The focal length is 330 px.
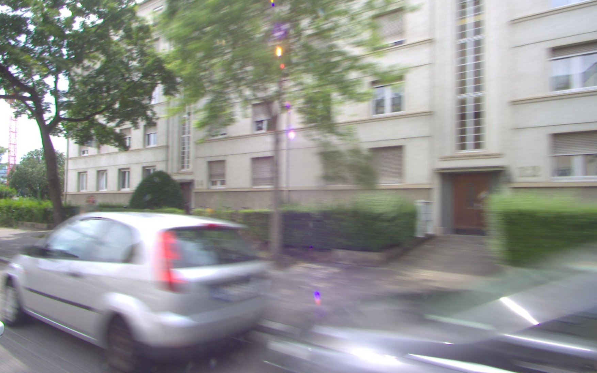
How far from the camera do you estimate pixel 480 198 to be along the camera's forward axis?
13570 millimetres

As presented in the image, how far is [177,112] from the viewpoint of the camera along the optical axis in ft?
27.0

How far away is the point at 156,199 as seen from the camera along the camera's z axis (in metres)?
15.5

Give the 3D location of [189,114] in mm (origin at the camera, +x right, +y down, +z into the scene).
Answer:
(-2761, -1746, 8488)

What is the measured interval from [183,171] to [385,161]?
46.3 ft

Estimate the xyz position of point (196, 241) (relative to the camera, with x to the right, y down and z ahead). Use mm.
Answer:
(-1326, 683, 4336)

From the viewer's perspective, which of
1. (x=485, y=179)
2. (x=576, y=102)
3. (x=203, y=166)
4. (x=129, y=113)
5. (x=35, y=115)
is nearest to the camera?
(x=576, y=102)

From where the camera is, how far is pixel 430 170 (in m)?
14.1

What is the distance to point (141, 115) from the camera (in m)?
16.1

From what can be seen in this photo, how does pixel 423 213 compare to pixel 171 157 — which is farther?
pixel 171 157

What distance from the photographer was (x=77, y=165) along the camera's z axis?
99.0ft

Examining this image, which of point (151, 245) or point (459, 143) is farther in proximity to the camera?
point (459, 143)

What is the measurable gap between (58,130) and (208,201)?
897 cm

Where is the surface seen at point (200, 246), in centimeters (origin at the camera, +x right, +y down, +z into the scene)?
(-127, 75, 435)

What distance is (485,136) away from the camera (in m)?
13.5

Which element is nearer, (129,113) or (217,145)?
(129,113)

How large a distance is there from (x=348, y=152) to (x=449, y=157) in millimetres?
4529

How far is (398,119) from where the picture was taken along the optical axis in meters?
15.0

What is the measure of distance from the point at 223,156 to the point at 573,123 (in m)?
16.7

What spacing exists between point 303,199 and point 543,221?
1199 centimetres

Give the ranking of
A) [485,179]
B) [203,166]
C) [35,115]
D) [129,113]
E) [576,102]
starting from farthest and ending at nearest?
[203,166]
[35,115]
[129,113]
[485,179]
[576,102]

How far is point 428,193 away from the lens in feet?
46.2

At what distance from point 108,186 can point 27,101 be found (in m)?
14.3
